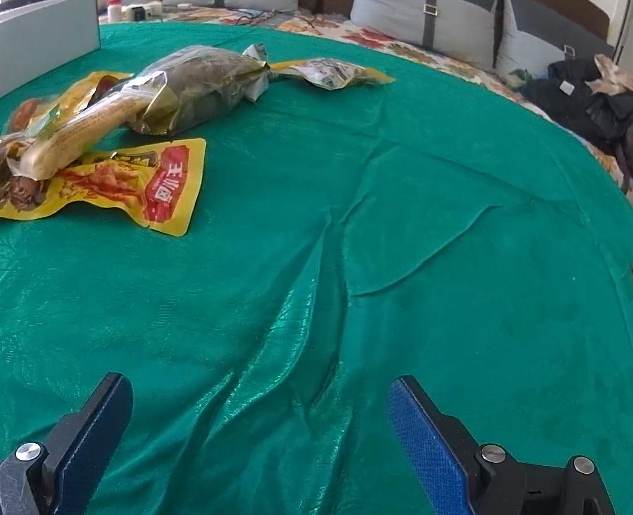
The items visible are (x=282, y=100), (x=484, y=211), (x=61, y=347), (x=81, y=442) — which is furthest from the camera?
(x=282, y=100)

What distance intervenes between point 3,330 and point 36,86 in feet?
1.198

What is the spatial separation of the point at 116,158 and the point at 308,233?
13.0cm

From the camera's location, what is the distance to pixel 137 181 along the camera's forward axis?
0.180 m

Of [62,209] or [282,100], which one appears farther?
[282,100]

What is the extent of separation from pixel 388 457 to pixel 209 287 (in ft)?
0.341

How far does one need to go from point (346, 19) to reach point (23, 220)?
135.2cm

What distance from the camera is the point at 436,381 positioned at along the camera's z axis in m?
0.144

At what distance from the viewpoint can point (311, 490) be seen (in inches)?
4.09

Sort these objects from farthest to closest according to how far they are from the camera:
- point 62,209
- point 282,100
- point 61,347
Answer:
point 282,100
point 62,209
point 61,347

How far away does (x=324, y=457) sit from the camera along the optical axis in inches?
4.44

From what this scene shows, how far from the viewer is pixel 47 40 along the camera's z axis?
30.0 centimetres

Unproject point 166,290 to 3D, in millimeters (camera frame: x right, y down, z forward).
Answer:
(-65, 14, 147)

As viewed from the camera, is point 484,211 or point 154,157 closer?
point 154,157

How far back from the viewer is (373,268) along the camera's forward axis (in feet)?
0.596

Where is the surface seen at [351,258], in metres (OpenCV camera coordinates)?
(0.018, 0.000, 0.184)

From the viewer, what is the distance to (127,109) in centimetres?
19.3

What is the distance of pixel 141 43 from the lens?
17.07 inches

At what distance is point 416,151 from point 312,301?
188 millimetres

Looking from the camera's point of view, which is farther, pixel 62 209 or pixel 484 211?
pixel 484 211

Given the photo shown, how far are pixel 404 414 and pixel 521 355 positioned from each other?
10.3 cm

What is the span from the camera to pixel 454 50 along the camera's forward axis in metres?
1.069

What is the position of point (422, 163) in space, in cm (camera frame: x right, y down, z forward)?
(8.7, -7.5, 27.3)
